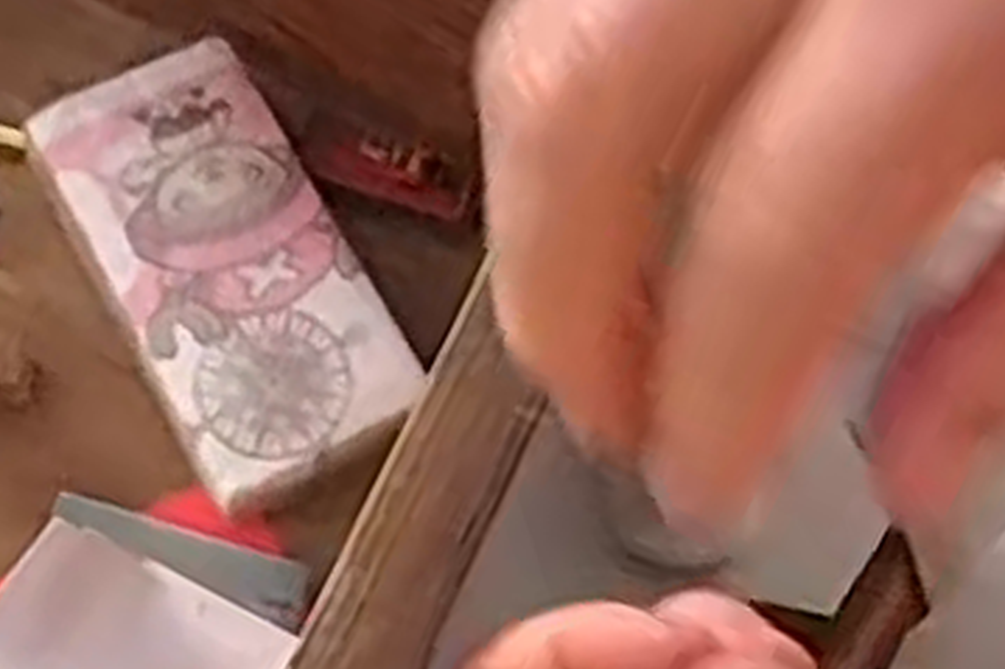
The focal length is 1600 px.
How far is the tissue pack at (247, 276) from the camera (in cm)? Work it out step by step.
Edge pixels: (123, 70), (332, 473)
Physical size ≈ 10.8 cm
Apparent size = sqrt((332 - 123)^2 + (473 - 70)^2) = 454 px
Depth = focal length * physical size / apparent size = 1600 * 10.8 / 454 = 38.1 cm
